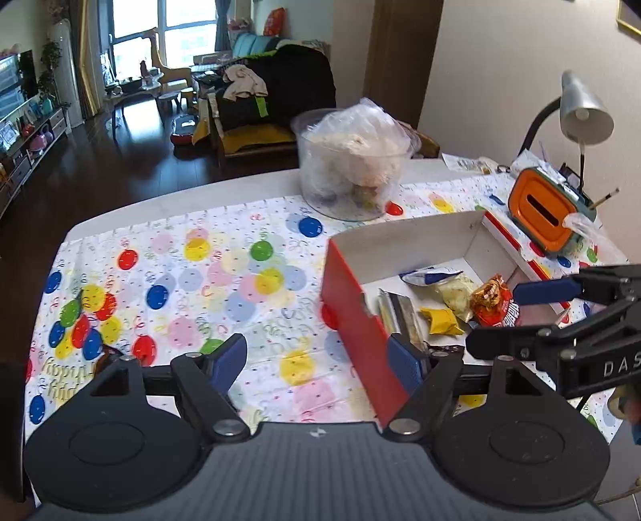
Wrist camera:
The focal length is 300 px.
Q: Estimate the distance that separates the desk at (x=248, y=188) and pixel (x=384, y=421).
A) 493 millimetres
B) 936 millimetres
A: A) 493 millimetres
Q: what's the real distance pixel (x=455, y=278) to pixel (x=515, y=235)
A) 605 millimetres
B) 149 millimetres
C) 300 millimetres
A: C) 300 millimetres
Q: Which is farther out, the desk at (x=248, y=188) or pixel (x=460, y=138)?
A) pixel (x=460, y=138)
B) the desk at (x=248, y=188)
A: A) pixel (x=460, y=138)
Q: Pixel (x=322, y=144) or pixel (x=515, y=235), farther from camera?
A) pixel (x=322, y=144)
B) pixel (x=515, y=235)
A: B) pixel (x=515, y=235)
